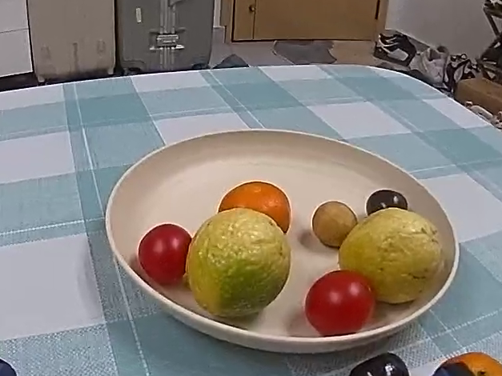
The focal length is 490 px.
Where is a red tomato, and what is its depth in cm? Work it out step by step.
Position in the image: (339, 301)
Opposite edges: (305, 303), (374, 303)
Span in the image = 374 - 305 = 69 px
Physical span: about 3.6 cm
Distance = focal length * physical span / span in the image = 490 * 3.6 / 69 = 25.6 cm
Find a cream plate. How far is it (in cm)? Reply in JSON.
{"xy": [179, 182], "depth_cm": 37.3}
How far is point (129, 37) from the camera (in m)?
1.754
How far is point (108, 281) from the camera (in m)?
0.303
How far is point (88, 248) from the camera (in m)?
0.328
